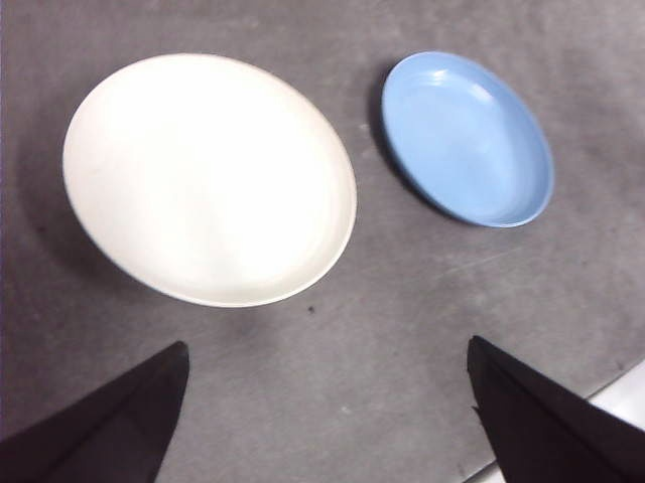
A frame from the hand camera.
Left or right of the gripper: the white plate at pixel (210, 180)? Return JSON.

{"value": "left"}

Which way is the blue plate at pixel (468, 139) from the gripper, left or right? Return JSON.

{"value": "right"}

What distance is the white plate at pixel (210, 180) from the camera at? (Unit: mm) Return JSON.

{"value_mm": 342}

